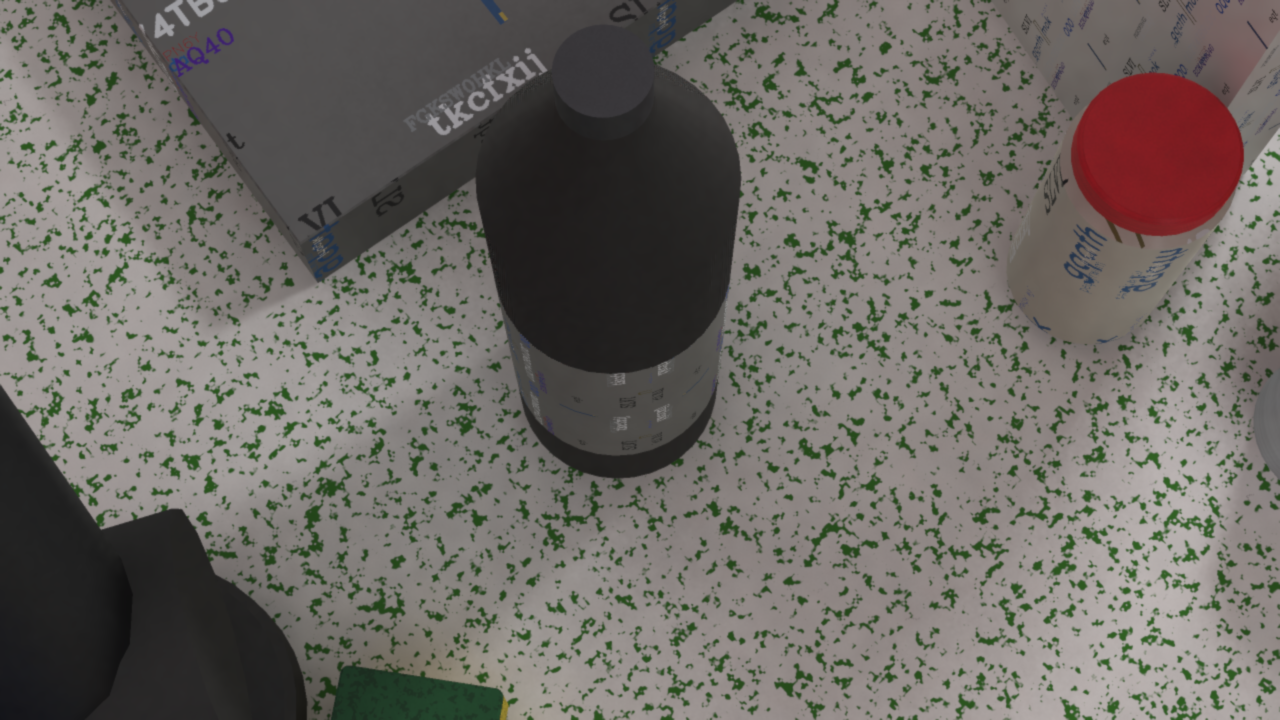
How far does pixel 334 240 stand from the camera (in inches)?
33.15

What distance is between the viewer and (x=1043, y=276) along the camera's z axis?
813mm

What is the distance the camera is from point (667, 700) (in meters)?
0.81

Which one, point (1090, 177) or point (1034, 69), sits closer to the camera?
point (1090, 177)

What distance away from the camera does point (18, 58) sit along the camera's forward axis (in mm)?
905

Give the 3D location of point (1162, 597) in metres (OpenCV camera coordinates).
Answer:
(0.225, 0.102, 0.825)

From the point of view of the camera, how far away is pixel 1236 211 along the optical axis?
34.59 inches

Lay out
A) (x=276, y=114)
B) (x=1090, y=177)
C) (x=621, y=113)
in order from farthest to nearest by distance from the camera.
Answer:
(x=276, y=114) → (x=1090, y=177) → (x=621, y=113)

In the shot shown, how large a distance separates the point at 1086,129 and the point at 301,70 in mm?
343

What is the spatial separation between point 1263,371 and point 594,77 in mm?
426

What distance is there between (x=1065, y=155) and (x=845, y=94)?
6.62 inches

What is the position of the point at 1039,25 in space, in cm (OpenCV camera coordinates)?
(18.3, -15.3, 87.6)

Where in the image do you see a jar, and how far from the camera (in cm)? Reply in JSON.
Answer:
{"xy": [1124, 206], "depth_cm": 72.5}

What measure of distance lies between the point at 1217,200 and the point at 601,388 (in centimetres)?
24.4

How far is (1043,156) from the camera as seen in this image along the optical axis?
887mm

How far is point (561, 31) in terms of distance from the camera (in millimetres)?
853

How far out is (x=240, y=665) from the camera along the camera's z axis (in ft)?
2.39

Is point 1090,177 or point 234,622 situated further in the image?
point 234,622
